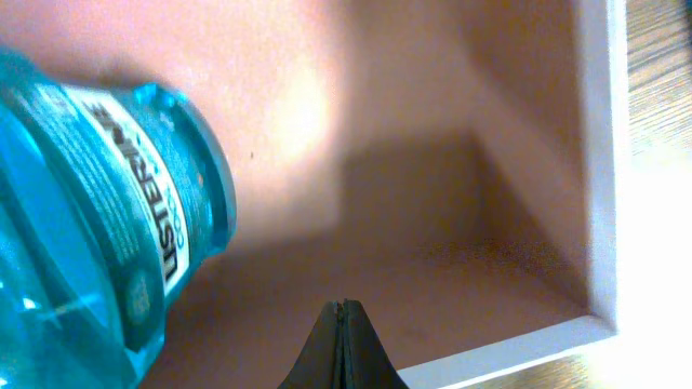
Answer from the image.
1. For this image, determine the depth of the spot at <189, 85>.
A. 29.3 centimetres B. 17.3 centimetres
B.
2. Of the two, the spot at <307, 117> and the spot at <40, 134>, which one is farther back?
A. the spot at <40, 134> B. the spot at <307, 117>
B.
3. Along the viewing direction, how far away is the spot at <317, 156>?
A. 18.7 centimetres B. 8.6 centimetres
A.
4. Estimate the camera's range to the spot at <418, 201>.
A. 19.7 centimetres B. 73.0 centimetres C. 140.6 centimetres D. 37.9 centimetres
A.
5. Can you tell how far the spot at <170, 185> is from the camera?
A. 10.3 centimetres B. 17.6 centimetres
A.
